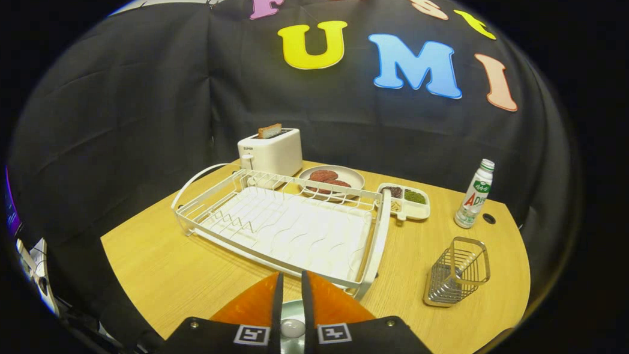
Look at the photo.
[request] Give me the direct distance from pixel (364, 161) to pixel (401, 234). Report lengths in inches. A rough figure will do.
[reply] 18
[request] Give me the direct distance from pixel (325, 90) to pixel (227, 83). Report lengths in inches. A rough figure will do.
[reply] 20
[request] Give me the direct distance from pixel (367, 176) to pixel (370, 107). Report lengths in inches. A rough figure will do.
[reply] 12
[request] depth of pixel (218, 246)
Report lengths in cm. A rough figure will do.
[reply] 35
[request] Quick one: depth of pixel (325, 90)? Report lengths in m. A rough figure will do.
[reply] 0.72
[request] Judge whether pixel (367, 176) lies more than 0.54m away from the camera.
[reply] Yes.
